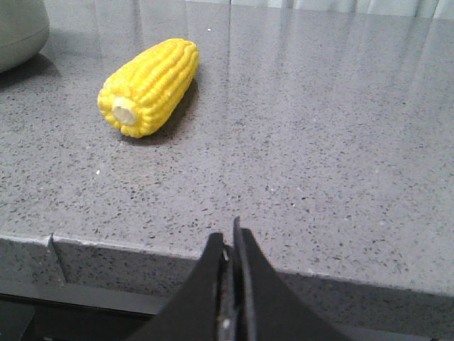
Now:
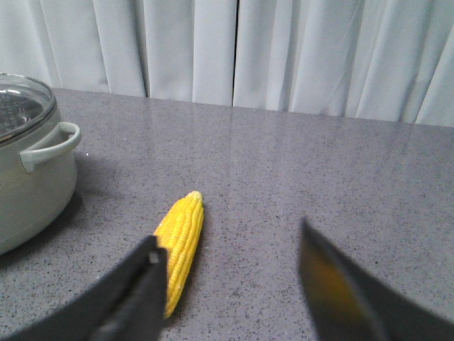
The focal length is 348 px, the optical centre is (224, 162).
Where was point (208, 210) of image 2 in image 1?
[205, 68]
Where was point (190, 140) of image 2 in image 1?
[183, 23]
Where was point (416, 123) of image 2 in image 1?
[435, 17]
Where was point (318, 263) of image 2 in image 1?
on the gripper
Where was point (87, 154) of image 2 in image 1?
[65, 29]
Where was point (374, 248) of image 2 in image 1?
[401, 93]
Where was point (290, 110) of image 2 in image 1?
[295, 7]
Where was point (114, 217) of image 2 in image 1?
[94, 70]
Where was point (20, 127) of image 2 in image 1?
out of view
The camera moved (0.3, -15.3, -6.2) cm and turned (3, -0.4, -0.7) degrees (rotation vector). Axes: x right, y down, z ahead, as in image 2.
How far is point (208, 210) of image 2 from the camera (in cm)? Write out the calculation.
Match in image 1: (205, 68)
Lens distortion: small
Without the rotation = (205, 68) rotated by (-3, 0.4, 0.7) degrees = (209, 87)
Disparity in y = 87 − 210 = -123 px
Pixels from centre = 87 − 162 = -75 px
Depth = (focal length × move down − pixels from centre × move ahead) / disparity = (348 × (-15.3) − (-75) × (-6.2)) / (-123) = (-5324.4 − 465) / (-123) = -5789.4 / (-123) = 47.1 cm
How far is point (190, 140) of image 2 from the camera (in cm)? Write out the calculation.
Match in image 1: (183, 23)
Lens distortion: small
Without the rotation = (183, 23) rotated by (-3, 0.4, 0.7) degrees = (188, 43)
Disparity in y = 43 − 140 = -97 px
Pixels from centre = 43 − 162 = -119 px
Depth = (focal length × move down − pixels from centre × move ahead) / disparity = (348 × (-15.3) − (-119) × (-6.2)) / (-97) = (-5324.4 − 737.8) / (-97) = -6062.2 / (-97) = 62.5 cm
